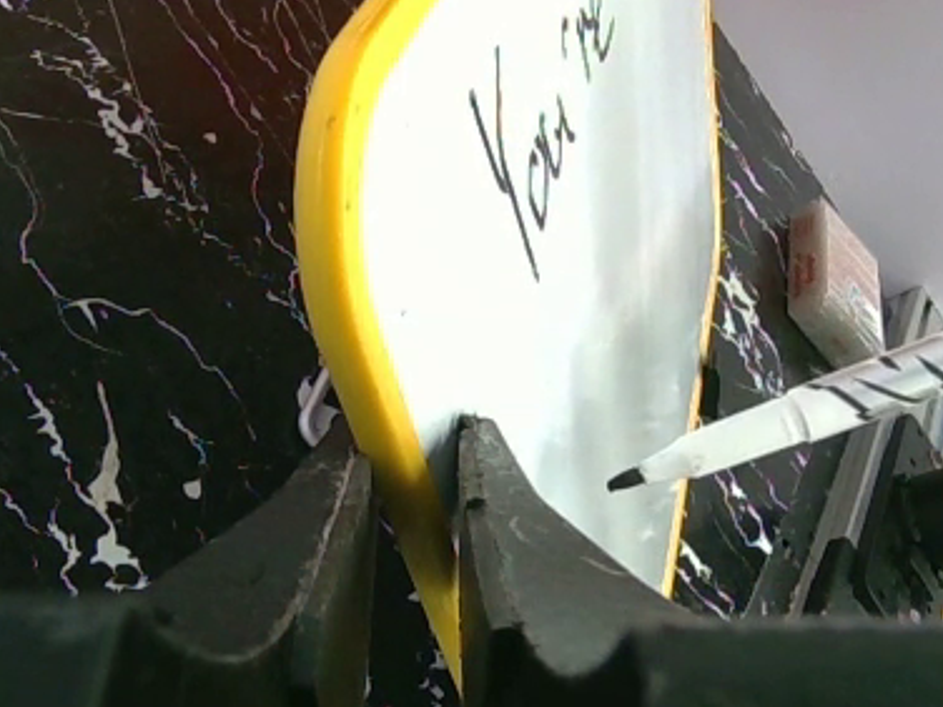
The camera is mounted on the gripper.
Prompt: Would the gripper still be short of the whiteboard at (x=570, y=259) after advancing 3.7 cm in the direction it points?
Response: Yes.

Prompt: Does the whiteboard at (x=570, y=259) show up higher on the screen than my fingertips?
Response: Yes.

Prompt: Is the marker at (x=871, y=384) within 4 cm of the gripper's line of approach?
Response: No.

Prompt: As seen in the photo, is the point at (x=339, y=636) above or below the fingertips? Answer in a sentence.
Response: In the photo, the point at (x=339, y=636) is below the fingertips.

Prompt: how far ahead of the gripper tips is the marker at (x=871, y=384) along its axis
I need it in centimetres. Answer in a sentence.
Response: Along the gripper's pointing direction, the marker at (x=871, y=384) lies ahead of the fingertips by 1.9 cm.

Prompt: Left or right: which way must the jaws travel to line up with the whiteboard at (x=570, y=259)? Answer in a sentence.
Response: Horizontally, the whiteboard at (x=570, y=259) is offset from the gripper to the right.

